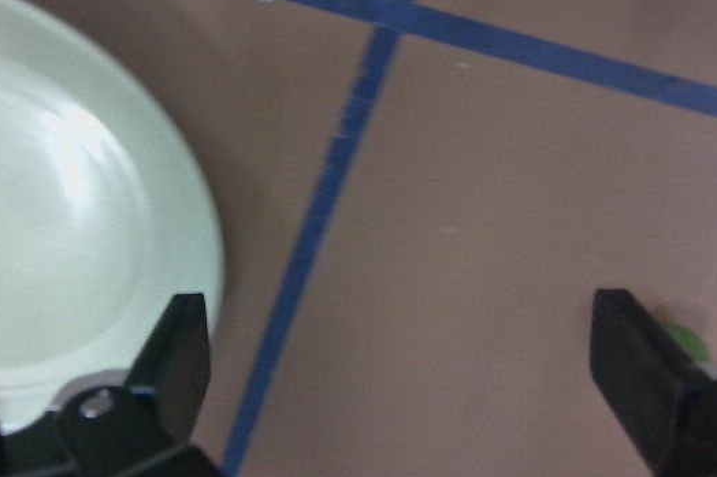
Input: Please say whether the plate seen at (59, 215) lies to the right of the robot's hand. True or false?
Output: false
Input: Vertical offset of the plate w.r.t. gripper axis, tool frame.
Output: 0.1 in up
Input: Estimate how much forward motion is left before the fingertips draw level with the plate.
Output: roughly 2.5 in
